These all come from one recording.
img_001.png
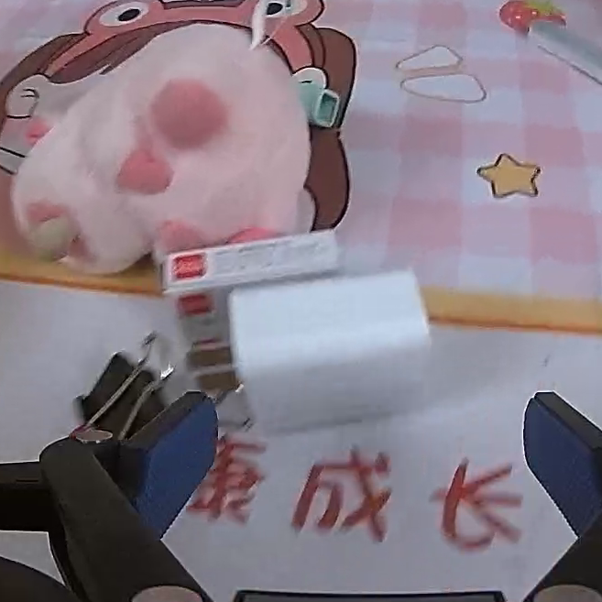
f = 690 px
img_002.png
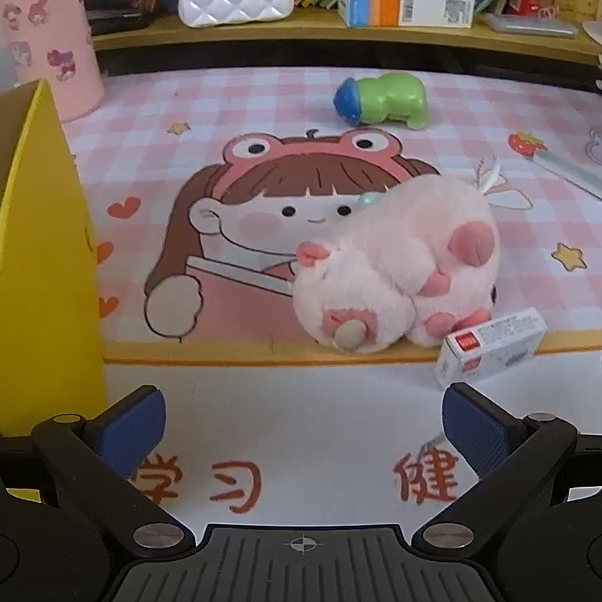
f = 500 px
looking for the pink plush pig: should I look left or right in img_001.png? left
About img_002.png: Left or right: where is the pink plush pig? right
